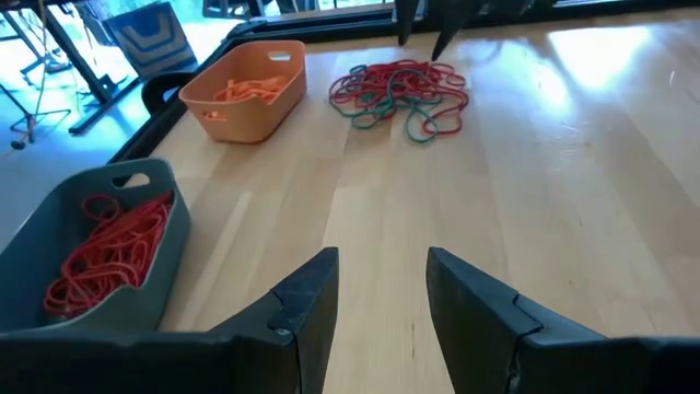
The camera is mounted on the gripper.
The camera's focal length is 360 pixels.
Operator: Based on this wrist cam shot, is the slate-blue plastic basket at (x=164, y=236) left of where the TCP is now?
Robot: yes
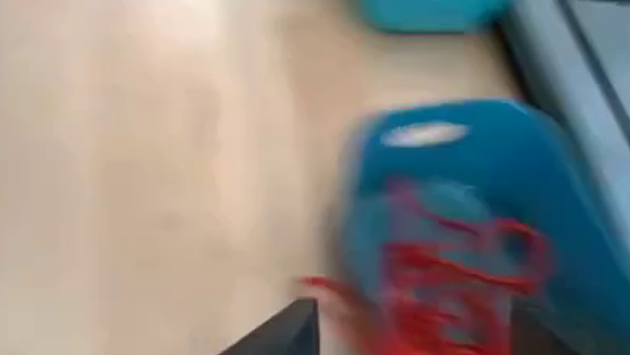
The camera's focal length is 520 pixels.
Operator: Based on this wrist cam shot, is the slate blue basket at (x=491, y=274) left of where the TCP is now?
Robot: no
